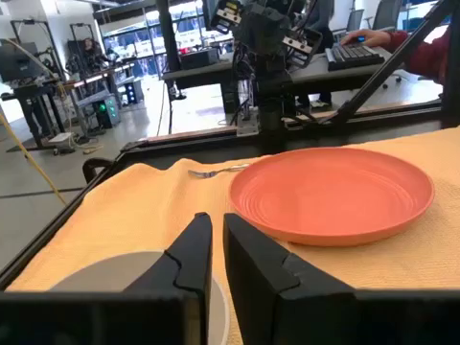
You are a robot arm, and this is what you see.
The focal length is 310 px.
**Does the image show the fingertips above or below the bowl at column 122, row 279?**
above

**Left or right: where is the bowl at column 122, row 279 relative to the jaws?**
left

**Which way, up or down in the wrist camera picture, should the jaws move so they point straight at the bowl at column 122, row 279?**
down

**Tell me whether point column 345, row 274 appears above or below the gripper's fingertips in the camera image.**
below

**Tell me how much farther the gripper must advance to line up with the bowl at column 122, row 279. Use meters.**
0.155 m

